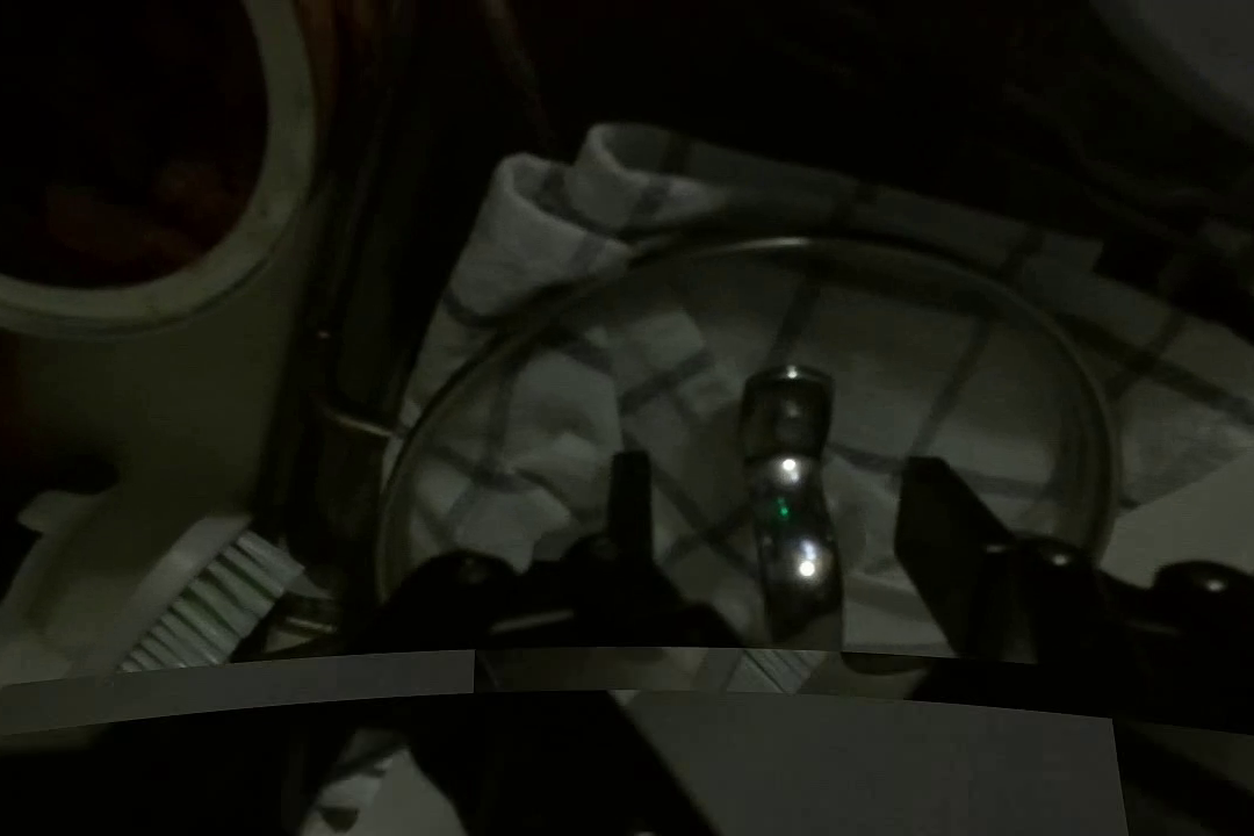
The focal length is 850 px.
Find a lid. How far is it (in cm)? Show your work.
Pixel: (708, 441)
Edge pixels: (425, 411), (1115, 464)
Span in pixels = sqrt((1115 - 425)**2 + (464 - 411)**2) = 692 px
Real span ~ 14.7 cm
Distance = focal length * real span / span in pixels = 850 * 14.7 / 692 = 18.1 cm
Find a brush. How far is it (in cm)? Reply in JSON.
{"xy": [215, 605], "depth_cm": 21.3}
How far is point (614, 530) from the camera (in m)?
0.133
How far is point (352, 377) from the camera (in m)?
0.192
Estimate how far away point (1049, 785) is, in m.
0.078
